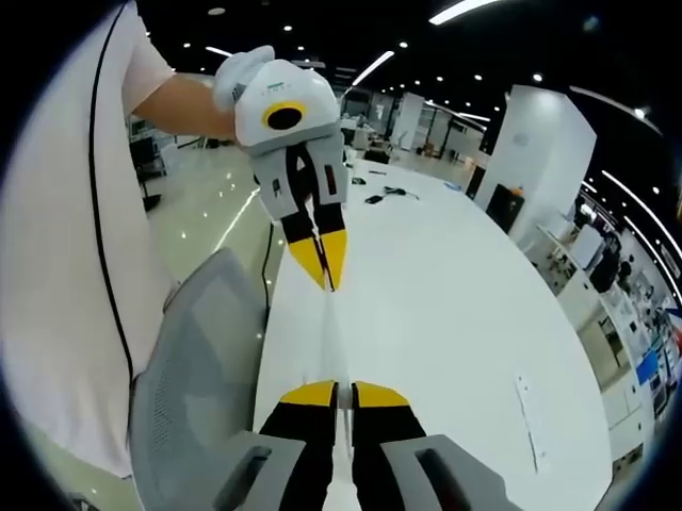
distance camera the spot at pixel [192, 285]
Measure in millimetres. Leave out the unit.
288
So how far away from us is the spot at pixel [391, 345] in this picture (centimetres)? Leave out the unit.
43.3
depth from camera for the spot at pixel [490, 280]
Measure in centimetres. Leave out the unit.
68.0
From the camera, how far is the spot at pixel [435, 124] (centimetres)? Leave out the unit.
490.9
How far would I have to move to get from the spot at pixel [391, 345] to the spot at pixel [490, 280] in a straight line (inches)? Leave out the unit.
20.1
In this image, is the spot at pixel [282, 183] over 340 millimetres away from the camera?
No.
